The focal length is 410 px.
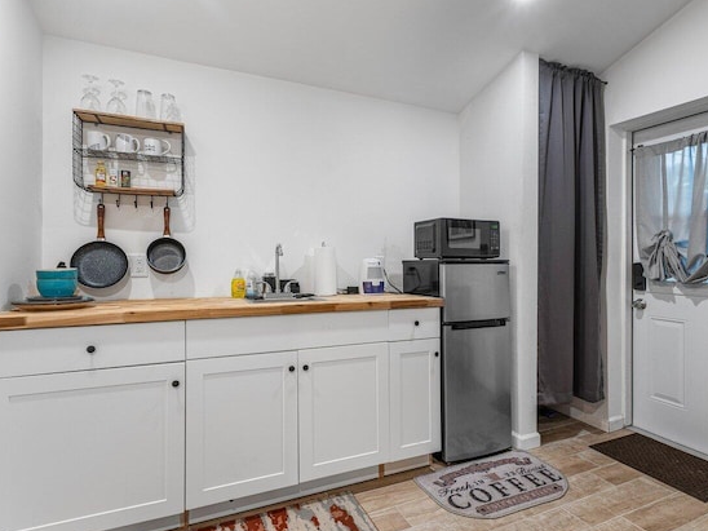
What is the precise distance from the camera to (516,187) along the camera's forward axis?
256 centimetres

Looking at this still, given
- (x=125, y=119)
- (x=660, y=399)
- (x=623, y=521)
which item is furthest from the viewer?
(x=660, y=399)

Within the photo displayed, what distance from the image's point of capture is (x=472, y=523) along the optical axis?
1.87 metres

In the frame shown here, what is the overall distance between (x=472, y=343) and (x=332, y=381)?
867 millimetres

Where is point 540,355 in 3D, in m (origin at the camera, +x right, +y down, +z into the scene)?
(1.23, 0.59, 2.67)

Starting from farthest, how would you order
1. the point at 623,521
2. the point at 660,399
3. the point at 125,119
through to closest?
the point at 660,399 → the point at 125,119 → the point at 623,521

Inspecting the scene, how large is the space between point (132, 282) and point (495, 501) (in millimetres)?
2215

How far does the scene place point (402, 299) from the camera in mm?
2334

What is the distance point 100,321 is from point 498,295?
2.05 m

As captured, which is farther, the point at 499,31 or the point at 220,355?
the point at 499,31

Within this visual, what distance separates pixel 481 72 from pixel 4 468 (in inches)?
125

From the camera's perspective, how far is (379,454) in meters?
2.21

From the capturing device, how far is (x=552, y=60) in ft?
8.77

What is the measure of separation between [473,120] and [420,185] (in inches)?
23.9

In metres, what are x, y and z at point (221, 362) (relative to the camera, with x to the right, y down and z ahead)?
(-0.60, 0.44, 1.91)

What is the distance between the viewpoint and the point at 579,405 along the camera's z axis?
3.03 metres

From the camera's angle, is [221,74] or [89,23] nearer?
[89,23]

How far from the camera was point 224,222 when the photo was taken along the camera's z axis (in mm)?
2526

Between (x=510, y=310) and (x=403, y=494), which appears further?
(x=510, y=310)

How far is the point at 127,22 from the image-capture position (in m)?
2.15

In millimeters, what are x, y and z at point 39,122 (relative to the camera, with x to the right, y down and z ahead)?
(-1560, -713, 2138)

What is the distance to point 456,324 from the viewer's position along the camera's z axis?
94.4 inches

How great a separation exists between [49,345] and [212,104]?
1571 mm
